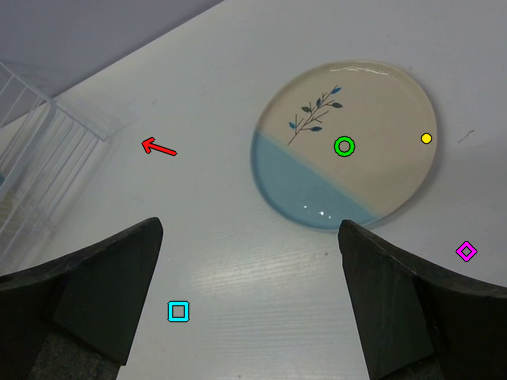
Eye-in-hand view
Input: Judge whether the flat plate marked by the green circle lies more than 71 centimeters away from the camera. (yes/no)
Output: No.
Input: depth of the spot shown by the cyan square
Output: 39 centimeters.
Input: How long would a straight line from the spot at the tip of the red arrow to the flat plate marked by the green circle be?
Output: 33 centimeters.
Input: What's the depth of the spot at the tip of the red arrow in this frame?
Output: 51 centimeters.
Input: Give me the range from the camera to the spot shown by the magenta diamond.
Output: 27 centimeters.
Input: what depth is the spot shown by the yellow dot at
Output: 31 centimeters.
